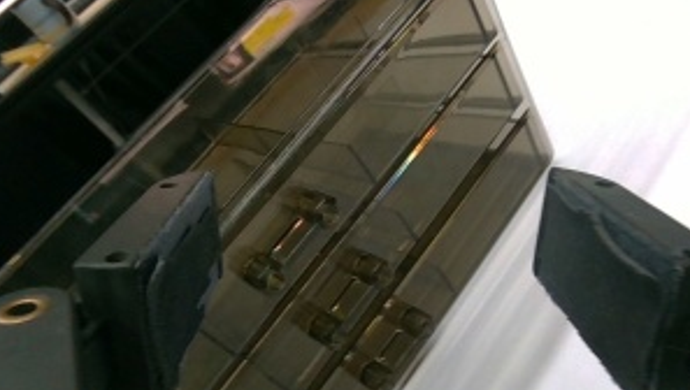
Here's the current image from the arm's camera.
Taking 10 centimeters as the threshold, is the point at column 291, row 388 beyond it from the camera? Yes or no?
yes
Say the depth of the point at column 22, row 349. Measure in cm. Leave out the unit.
6.2
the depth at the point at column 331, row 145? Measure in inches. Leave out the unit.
6.3
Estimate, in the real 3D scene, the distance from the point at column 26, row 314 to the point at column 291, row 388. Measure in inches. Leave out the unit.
4.4
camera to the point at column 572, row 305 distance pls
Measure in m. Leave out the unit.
0.092
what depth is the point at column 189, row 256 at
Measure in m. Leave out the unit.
0.090
